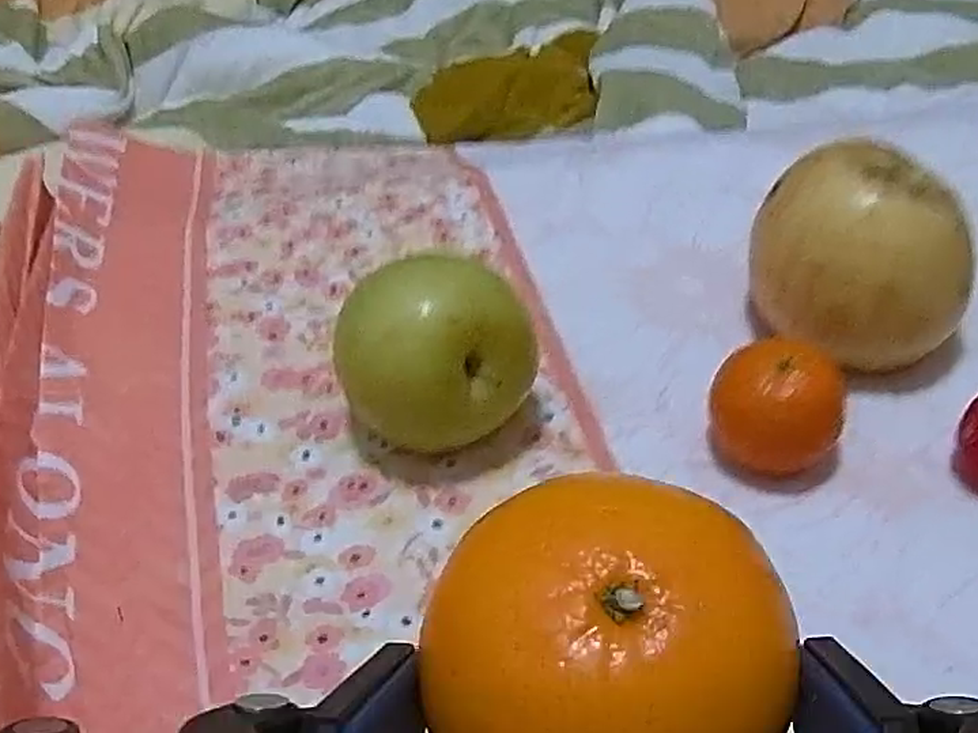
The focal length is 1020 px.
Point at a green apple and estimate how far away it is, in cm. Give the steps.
Location: (433, 340)
Edge pixels: (397, 259), (473, 441)
Apparent size = √((473 - 397)² + (441 - 259)²) = 197 px
True size ≈ 5.1 cm
Distance = focal length · true size / apparent size = 1020 · 5.1 / 197 = 26.4 cm
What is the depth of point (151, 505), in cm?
25.6
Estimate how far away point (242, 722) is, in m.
0.103
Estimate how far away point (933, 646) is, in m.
0.238
